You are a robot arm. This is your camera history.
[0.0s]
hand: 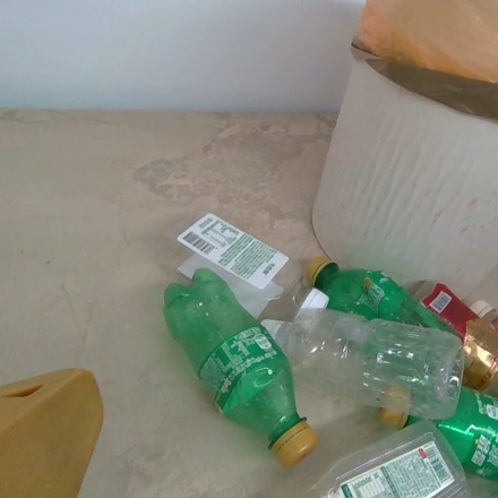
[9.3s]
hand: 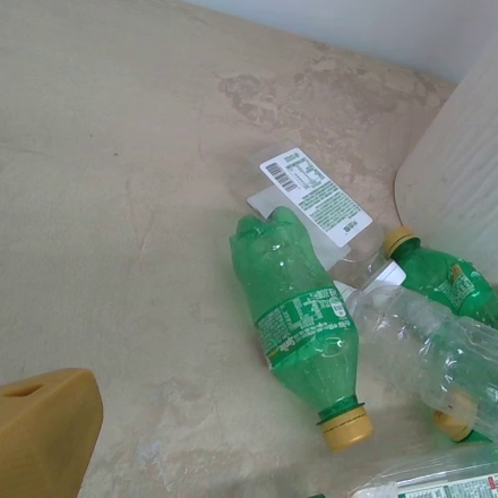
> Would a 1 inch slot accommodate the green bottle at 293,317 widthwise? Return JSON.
{"estimate": false}
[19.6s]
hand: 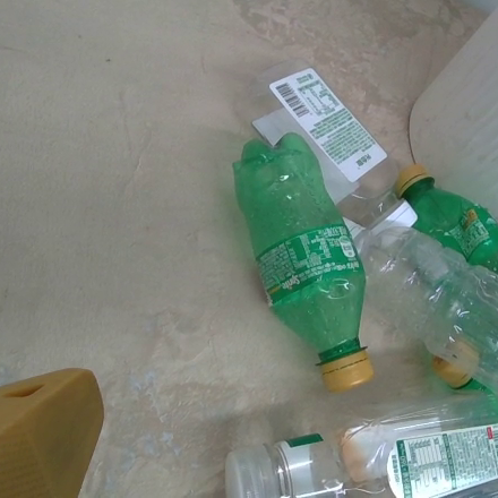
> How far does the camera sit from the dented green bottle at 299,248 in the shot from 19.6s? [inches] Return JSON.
{"estimate_in": 9.9}
